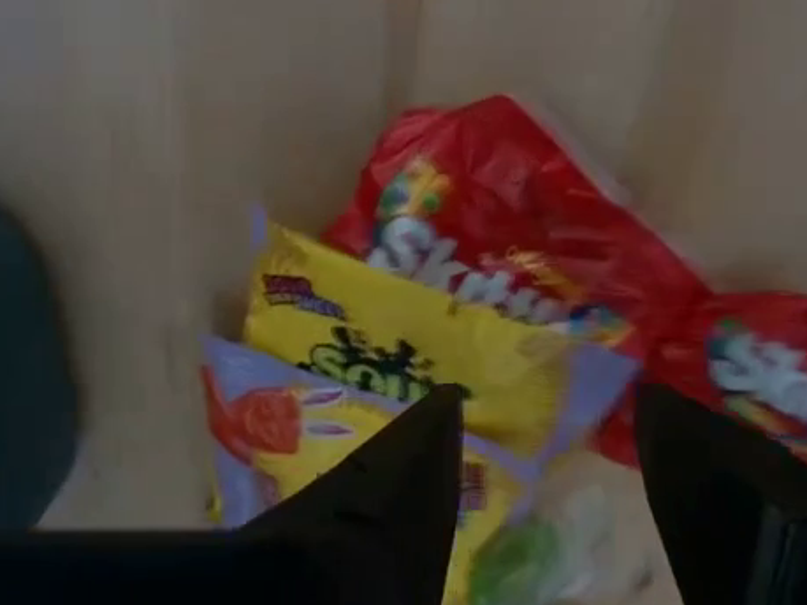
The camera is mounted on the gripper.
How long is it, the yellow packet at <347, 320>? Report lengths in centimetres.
6.7
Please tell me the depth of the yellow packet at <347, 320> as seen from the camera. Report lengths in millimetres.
109
